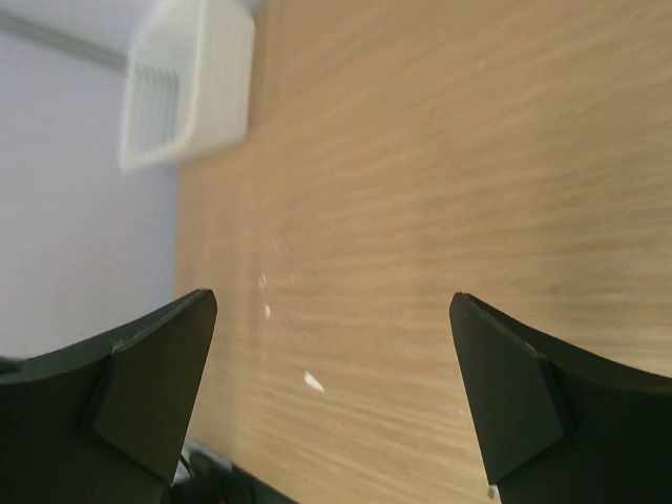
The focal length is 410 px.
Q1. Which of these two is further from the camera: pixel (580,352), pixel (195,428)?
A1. Pixel (195,428).

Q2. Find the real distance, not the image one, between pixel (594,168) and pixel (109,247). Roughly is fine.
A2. 831 millimeters.

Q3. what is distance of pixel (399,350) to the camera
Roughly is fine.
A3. 385 millimeters.

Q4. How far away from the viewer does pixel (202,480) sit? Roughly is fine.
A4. 581 millimeters.

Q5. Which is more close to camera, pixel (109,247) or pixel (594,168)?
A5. Pixel (594,168).

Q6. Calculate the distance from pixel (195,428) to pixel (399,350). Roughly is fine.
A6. 472 millimeters.

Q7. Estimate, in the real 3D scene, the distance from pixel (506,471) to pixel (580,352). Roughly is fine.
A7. 36 millimeters.

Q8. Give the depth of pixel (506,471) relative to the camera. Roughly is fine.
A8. 100 millimeters.

